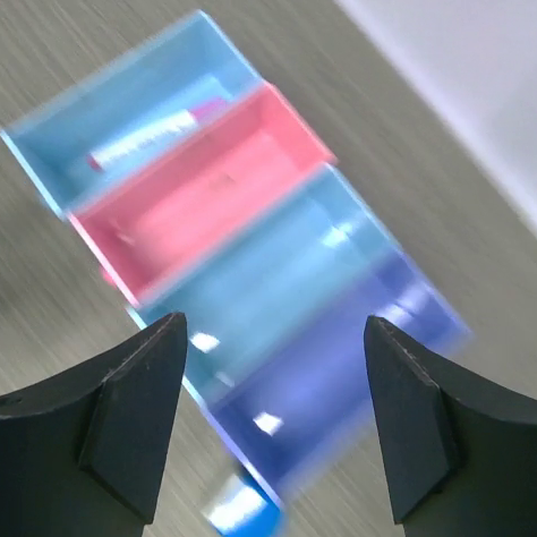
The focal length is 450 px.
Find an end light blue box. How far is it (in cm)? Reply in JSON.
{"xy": [190, 67], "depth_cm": 36.2}
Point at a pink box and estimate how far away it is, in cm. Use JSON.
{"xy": [172, 214], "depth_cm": 36.2}
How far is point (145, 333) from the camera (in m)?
0.123
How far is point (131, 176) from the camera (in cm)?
30.1
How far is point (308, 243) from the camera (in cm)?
36.7
